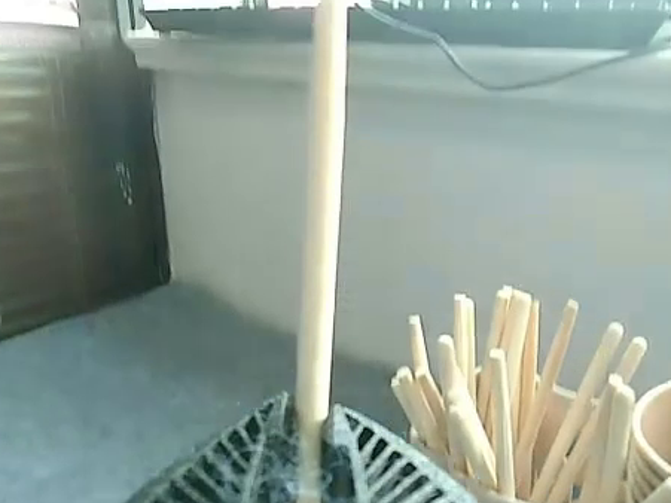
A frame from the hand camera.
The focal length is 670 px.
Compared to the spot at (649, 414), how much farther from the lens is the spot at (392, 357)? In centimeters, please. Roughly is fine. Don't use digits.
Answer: Thirty-nine centimetres.
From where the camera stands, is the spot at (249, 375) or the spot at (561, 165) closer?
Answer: The spot at (561, 165).
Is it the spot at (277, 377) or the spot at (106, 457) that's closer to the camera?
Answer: The spot at (106, 457).
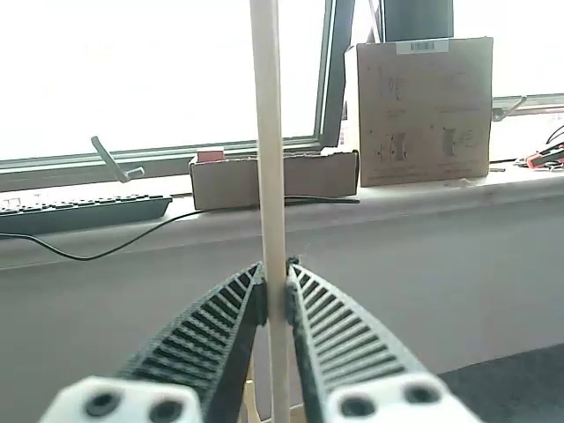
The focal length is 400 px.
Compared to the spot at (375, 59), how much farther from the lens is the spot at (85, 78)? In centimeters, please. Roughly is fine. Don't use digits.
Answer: Twenty centimetres.
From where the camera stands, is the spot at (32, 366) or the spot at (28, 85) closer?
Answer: The spot at (32, 366).
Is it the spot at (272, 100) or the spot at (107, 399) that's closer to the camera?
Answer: The spot at (107, 399).
